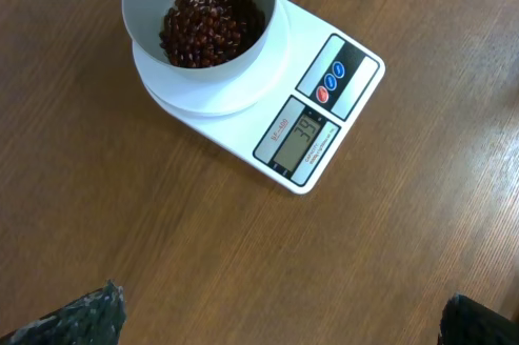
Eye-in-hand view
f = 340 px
wrist-cam TCP alignment to the bowl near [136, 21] (centimetres; positive means right and down) = -12.0, -7.4
the scale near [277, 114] forward offset from the fingertips along the gripper's axis (centimetres) = 24.1
forward fingertip travel left to the bowl (centimetres) = 22.9
the display along-axis offset from the gripper tips (centimetres) = 23.7
